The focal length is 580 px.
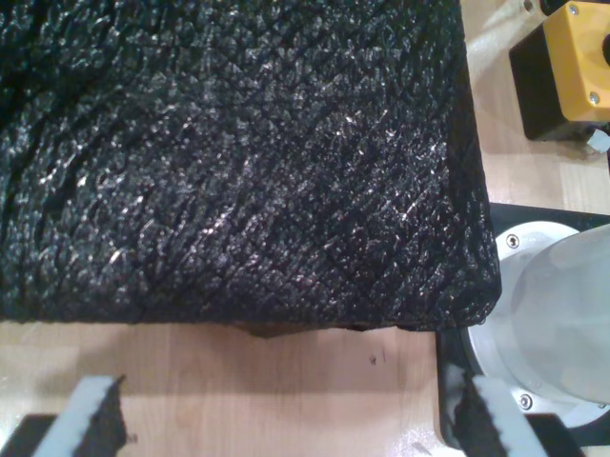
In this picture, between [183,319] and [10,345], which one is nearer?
[183,319]

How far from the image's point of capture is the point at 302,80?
240 millimetres

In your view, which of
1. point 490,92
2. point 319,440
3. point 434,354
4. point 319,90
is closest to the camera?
point 319,90

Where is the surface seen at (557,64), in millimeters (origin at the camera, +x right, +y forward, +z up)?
(153, 357, 103)

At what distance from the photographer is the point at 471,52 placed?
0.389 metres

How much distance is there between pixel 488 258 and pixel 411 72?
8.9 centimetres

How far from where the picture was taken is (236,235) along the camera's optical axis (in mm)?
213

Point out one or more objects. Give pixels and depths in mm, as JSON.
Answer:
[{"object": "wooden table", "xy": [287, 362], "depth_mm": 310}, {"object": "yellow-and-black box", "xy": [562, 71], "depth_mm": 353}]

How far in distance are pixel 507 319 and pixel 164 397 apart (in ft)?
0.621

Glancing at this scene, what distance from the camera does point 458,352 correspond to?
0.335 metres

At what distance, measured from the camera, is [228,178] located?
8.58 inches

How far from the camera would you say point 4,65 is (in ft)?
0.672

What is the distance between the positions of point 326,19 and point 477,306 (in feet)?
0.455

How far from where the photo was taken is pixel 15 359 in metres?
0.272

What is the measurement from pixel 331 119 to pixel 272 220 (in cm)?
5.2

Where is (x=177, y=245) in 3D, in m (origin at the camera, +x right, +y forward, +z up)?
(-0.046, 0.207, -0.004)

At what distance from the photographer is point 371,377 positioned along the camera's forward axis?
1.056 ft
